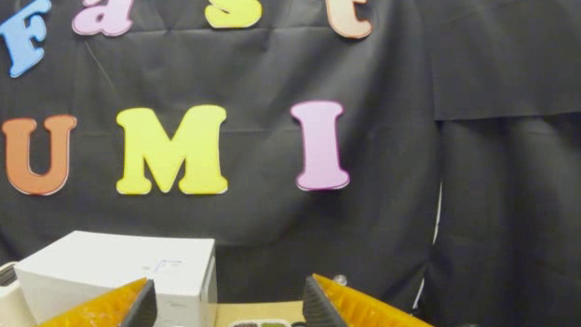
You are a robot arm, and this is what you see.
Question: Which one is more distant from the lens: the surface at column 197, row 288 or the surface at column 51, row 23?
Answer: The surface at column 51, row 23

Question: I want to know how far the microwave at pixel column 126, row 274 is from the camera.
Answer: Approximately 0.470 meters

Question: Out of the surface at column 141, row 20 and the white toaster at pixel column 0, row 294, which one is the farther away?
Answer: The surface at column 141, row 20

